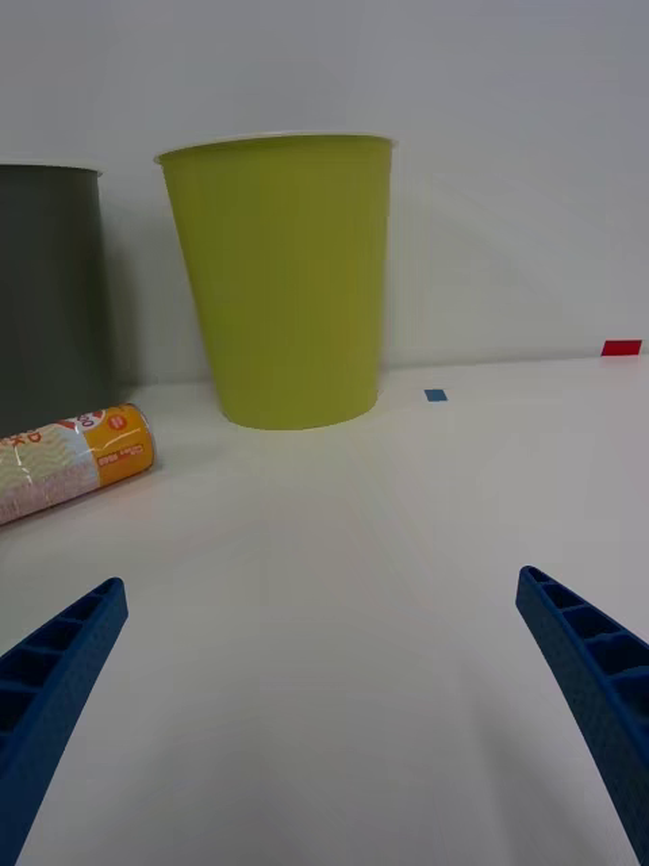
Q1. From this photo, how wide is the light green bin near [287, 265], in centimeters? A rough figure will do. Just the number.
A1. 17

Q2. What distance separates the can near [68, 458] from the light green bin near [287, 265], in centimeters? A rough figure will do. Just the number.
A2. 21

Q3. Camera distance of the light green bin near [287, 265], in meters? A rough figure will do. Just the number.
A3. 0.41

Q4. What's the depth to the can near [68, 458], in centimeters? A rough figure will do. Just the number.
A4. 35

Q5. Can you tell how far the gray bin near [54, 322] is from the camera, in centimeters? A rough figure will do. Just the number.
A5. 46

